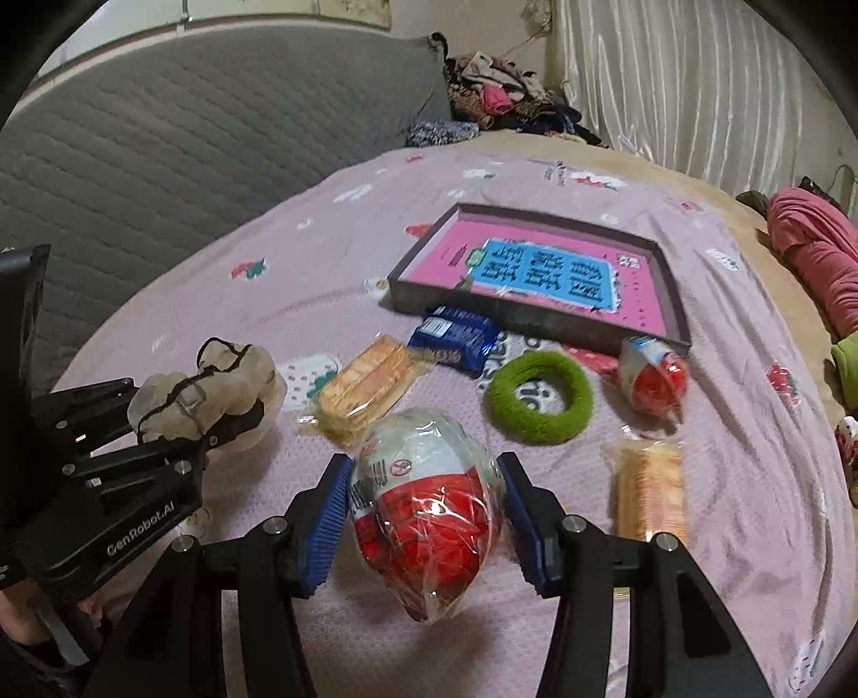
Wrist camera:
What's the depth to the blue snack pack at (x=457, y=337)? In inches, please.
approx. 10.3in
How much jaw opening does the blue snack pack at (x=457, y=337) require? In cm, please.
approx. 6.2cm
